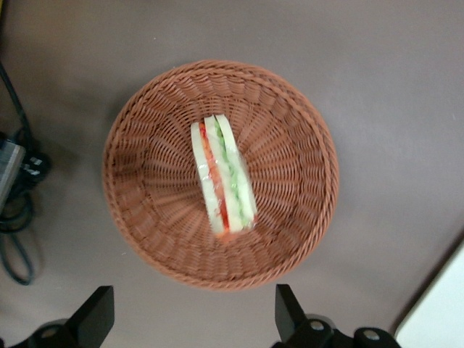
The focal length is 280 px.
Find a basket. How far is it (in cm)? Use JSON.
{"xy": [137, 144], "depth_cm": 36.7}
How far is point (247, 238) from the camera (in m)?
0.408
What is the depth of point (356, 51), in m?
0.352
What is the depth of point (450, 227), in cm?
39.8
